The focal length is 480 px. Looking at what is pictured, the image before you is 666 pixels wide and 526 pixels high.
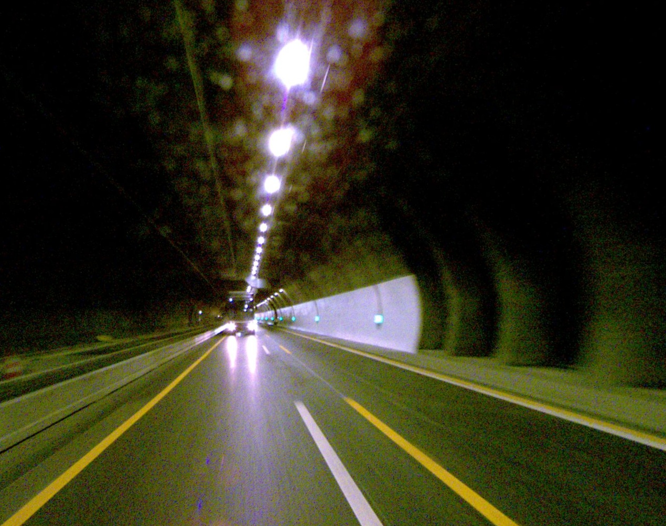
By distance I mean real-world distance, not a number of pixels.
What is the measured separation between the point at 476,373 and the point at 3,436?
431 inches

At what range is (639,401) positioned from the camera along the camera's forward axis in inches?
336

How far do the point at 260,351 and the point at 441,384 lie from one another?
12.5 m

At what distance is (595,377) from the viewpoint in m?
9.56

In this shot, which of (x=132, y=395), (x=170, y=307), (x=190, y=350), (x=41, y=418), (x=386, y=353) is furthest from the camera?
(x=170, y=307)

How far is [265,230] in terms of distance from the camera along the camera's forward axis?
33.0 meters

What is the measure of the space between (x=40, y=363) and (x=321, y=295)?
25.8 m

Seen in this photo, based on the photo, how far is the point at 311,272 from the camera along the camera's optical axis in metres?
37.8

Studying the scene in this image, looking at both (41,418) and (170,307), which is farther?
(170,307)

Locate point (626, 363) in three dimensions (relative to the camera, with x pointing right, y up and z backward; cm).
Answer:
(484, -175, -901)

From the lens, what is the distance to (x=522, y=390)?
32.8 ft

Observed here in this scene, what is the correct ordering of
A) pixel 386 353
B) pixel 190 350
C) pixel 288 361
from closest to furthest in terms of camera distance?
pixel 288 361 → pixel 386 353 → pixel 190 350

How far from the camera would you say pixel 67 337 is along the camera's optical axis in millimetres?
24352

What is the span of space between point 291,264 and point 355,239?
19.8 m

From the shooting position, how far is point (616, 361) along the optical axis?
30.2ft

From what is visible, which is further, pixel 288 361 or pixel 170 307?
pixel 170 307

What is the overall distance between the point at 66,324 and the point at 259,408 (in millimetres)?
21255

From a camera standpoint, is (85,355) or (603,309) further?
(85,355)

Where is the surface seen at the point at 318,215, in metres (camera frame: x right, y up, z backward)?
(-0.89, 2.19, -23.09)

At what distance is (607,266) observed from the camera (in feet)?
31.4

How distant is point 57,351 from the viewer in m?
21.7

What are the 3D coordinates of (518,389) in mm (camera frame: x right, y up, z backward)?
(3625, -2570, -10222)

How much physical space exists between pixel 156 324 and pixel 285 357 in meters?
36.8
